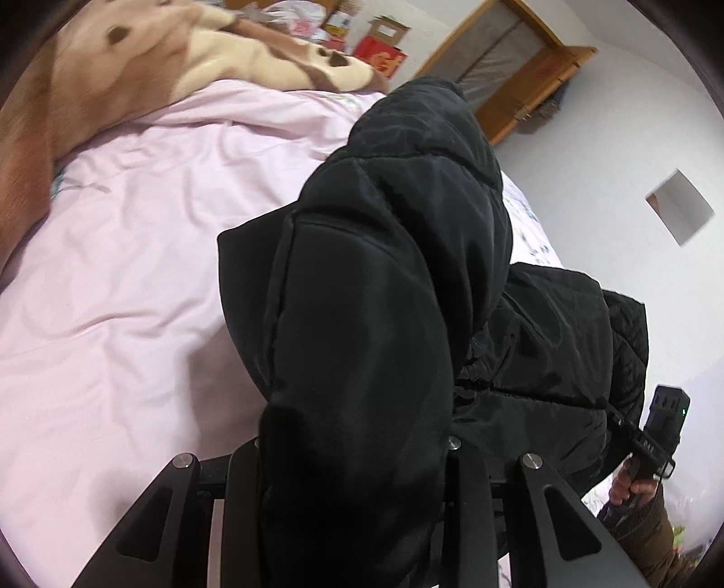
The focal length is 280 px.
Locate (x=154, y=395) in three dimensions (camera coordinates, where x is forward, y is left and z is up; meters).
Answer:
(0.148, 0.140, -0.054)

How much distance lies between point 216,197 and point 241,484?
0.270 metres

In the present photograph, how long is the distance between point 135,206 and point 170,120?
188mm

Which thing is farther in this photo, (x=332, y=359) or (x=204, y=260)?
(x=204, y=260)

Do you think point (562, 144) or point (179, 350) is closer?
point (179, 350)

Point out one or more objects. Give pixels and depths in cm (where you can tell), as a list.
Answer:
- pink quilted bed (136, 272): 17.4 cm
- bulky black padded jacket (385, 272)

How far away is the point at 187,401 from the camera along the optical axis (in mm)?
160

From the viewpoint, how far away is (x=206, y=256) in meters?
0.213

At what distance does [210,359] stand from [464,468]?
7.13 inches

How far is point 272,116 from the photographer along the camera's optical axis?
13.45 inches

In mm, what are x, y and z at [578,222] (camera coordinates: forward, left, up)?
(1305, -1440, 609)

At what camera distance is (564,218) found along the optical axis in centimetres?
142.0

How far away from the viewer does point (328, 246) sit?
76 mm

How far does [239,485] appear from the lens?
0.059 m

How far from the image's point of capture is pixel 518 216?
0.732 meters

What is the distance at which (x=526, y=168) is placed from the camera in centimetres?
177.5

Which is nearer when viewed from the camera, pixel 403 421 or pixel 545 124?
pixel 403 421

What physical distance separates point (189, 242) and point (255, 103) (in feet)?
0.950
